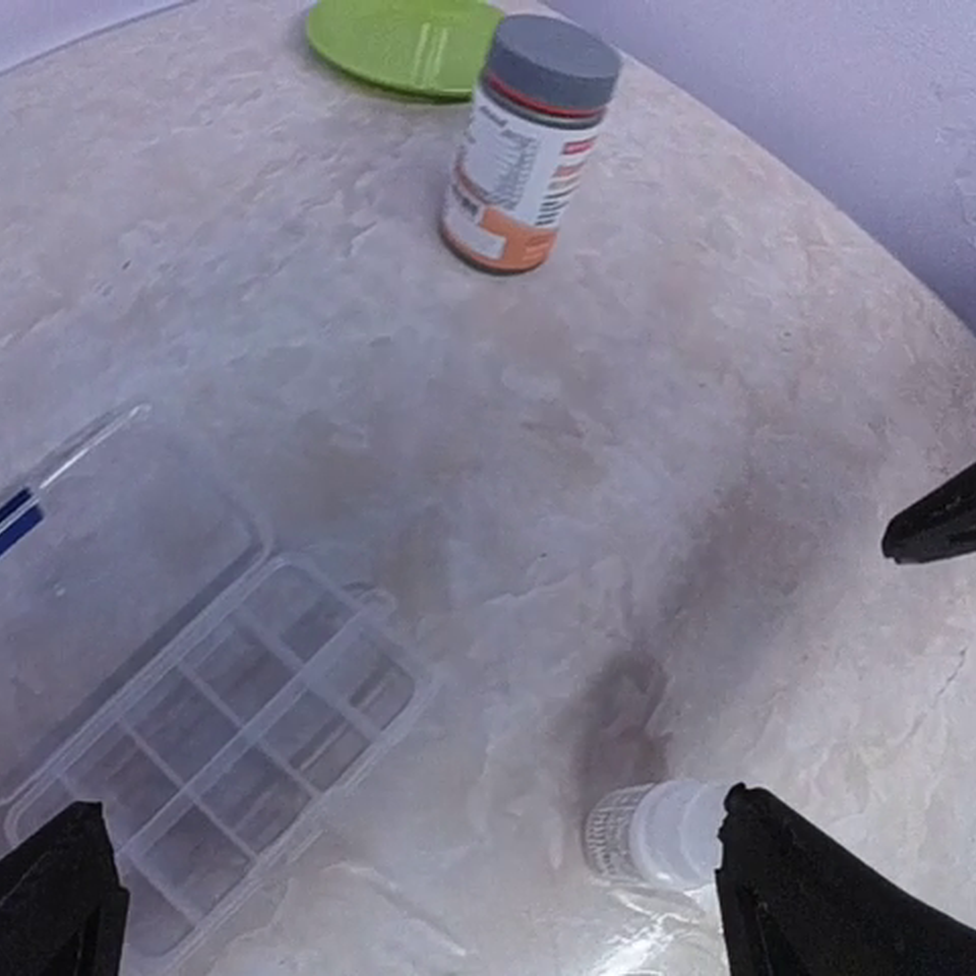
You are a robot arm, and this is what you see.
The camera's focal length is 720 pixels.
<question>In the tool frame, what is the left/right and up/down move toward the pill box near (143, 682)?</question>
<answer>Move 85 millimeters left and 61 millimeters down.</answer>
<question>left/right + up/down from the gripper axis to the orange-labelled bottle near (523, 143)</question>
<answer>Shift 43 millimeters right and 95 millimeters up.</answer>
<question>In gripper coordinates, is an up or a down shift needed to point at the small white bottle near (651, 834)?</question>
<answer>It's down.</answer>
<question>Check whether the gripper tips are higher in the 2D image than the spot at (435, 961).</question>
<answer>Yes.</answer>
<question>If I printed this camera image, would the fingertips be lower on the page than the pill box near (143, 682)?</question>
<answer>Yes.</answer>
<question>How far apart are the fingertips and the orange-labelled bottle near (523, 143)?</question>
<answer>Close to 243 millimeters.</answer>
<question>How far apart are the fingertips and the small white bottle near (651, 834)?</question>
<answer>Close to 106 millimeters.</answer>
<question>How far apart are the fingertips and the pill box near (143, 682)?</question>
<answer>Close to 146 millimeters.</answer>
